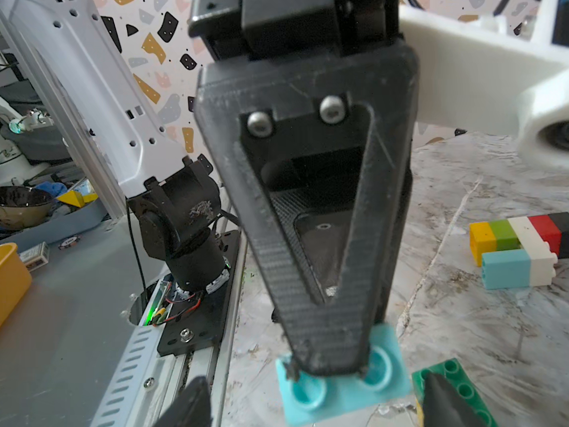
With the camera unmoved, the horizontal direction the blue brick at (507, 266) must move in to be centred is left.
Centring the yellow brick at (480, 231) horizontally in the photo means moving it to the left.
